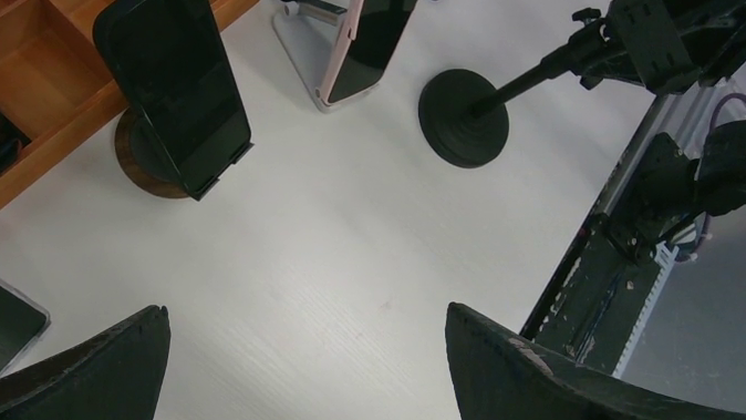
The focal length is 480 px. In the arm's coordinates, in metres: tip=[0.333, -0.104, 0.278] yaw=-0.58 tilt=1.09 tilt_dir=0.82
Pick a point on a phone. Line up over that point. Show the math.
Phone: pixel (157, 41)
Going straight down, the gripper lands at: (207, 333)
Error right in the picture ≈ -0.051 m
Error up in the picture ≈ 0.162 m
Picture right, in the arm's axes = (cos(yaw), sin(yaw)) = (cos(-0.58), sin(-0.58)) = (0.836, -0.548)
Picture up, in the arm's axes = (-sin(yaw), cos(yaw)) = (0.548, 0.836)
Move = error right · picture right + error up · picture up = -0.051 · (0.836, -0.548) + 0.162 · (0.548, 0.836) = (0.046, 0.163) m
Goal = tip + move = (0.333, -0.104) + (0.046, 0.163) = (0.379, 0.059) m
Length of the move = √(0.046² + 0.163²) = 0.169 m
Already lined up (within 0.02 m)? 0.169 ≥ 0.02, so no
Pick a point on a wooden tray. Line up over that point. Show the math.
Wooden tray: pixel (11, 31)
Going straight down, the gripper lands at: (207, 333)
Error right in the picture ≈ -0.158 m
Error up in the picture ≈ 0.223 m
Picture right, in the arm's axes = (cos(yaw), sin(yaw)) = (cos(-0.58), sin(-0.58)) = (0.836, -0.548)
Picture up, in the arm's axes = (-sin(yaw), cos(yaw)) = (0.548, 0.836)
Move = error right · picture right + error up · picture up = -0.158 · (0.836, -0.548) + 0.223 · (0.548, 0.836) = (-0.010, 0.273) m
Goal = tip + move = (0.333, -0.104) + (-0.010, 0.273) = (0.323, 0.169) m
Length of the move = √((-0.010)² + 0.273²) = 0.273 m
Already lined up (within 0.02 m)? 0.273 ≥ 0.02, so no
